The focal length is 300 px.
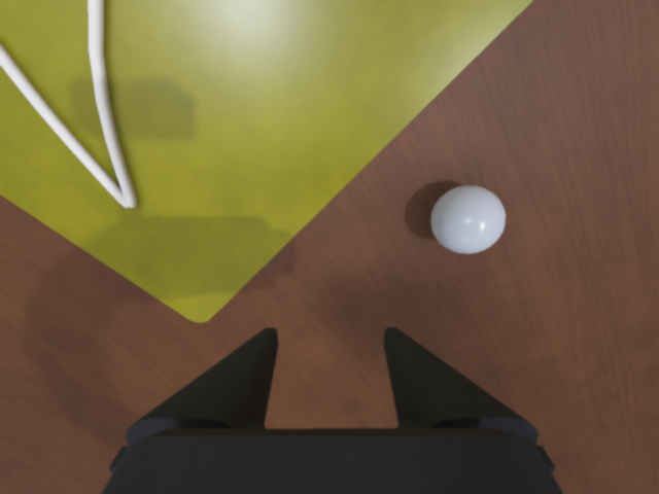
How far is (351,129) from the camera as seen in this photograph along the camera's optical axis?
0.621 ft

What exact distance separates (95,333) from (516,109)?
0.367 metres

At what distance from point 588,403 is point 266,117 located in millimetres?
386

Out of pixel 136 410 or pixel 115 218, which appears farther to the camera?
pixel 136 410

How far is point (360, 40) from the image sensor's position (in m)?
0.169

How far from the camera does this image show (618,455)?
12.87 inches

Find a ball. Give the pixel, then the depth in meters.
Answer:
(467, 219), 0.172 meters

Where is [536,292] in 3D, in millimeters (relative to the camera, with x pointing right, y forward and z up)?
(164, 239, -36)

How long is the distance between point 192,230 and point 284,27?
14.3 cm

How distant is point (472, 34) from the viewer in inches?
6.58

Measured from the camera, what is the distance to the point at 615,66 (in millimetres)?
173

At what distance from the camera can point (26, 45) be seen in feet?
0.569

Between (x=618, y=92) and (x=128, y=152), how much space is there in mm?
304

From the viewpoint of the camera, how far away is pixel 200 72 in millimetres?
178

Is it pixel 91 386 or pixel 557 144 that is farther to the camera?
pixel 91 386

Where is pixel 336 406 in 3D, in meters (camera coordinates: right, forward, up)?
(0.007, 0.302, -0.159)

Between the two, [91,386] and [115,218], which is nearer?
[115,218]

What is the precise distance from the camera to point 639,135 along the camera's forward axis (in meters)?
0.188
